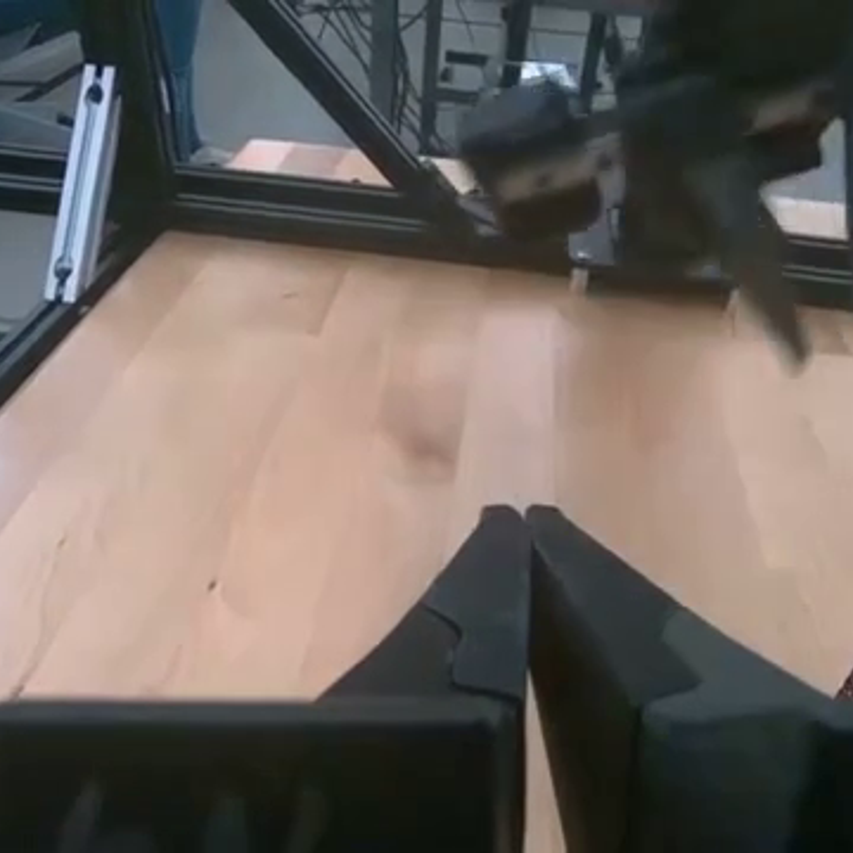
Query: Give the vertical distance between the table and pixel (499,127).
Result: Relative to the table, the height of pixel (499,127) is 7.1 inches.
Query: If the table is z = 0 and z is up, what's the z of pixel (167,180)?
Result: Relative to the table, the height of pixel (167,180) is 1.2 inches.
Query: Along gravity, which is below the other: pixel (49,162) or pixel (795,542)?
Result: The one that's lower is pixel (795,542).
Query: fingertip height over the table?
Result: To bring its tips level with the table, the hand must descend 6.7 inches.
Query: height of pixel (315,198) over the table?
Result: Measured up from the table, pixel (315,198) is at 0.8 inches.
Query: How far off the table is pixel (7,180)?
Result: Pixel (7,180) is 0.8 inches above the table.
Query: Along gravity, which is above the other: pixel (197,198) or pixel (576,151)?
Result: Of pixel (197,198) and pixel (576,151), pixel (576,151) is higher.
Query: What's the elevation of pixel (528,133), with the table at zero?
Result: Relative to the table, the height of pixel (528,133) is 7.1 inches.
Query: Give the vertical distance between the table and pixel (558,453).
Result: Measured up from the table, pixel (558,453) is at 0.0 inches.
